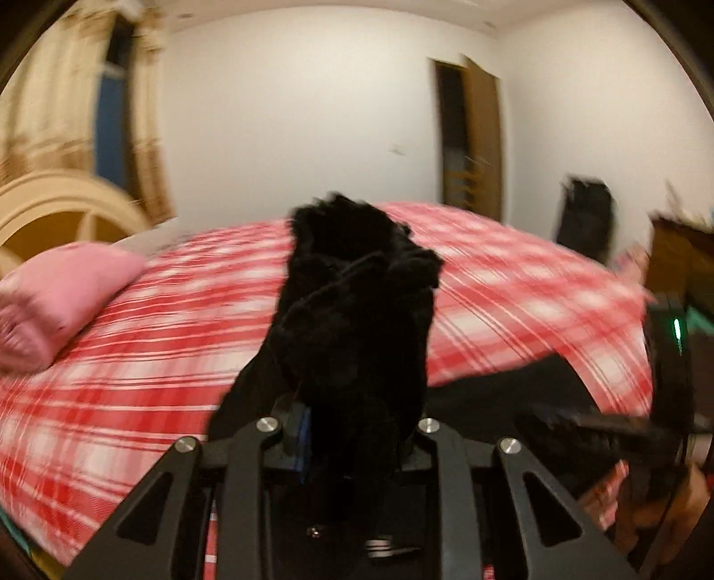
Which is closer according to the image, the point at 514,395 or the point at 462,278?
the point at 514,395

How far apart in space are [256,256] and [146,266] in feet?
1.551

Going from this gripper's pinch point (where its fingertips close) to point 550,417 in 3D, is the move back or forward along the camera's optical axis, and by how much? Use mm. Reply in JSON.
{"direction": "forward", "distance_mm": 31}

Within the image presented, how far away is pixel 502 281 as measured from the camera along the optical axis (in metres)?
0.519

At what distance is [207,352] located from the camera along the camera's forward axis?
14.18 inches

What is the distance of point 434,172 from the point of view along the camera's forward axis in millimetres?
2422

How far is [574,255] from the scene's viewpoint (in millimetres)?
683

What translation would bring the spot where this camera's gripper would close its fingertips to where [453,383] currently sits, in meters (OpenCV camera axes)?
(0.110, 0.048, 0.134)

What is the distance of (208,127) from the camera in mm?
1681

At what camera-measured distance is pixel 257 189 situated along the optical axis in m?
2.025

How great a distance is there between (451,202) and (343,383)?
9.225 ft

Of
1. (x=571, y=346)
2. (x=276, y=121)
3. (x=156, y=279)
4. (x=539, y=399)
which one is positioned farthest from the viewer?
(x=276, y=121)

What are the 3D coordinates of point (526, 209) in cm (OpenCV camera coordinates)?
(190.0, -102.3, 234.5)

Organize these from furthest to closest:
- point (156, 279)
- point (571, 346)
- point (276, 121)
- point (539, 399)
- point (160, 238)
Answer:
point (276, 121), point (160, 238), point (156, 279), point (571, 346), point (539, 399)

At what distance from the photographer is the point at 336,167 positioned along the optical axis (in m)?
2.188

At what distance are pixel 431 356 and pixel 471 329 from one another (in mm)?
86

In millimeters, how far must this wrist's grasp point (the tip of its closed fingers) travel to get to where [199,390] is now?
253

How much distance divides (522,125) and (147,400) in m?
3.398

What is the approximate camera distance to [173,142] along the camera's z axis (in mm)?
1584

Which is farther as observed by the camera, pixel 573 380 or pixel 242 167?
pixel 242 167

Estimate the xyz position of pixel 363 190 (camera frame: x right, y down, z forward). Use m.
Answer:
(0.129, -1.036, 2.334)

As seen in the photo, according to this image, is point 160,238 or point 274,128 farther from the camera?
point 274,128

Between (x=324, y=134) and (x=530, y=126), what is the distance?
2.129 metres

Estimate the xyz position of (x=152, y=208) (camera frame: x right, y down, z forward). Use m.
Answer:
(-1.323, -0.647, 1.408)

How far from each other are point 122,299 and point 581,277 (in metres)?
1.238

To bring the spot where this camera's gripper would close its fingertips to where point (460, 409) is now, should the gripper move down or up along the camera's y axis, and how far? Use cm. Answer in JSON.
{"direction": "down", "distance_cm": 6.7}

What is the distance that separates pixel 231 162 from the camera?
1.862 metres
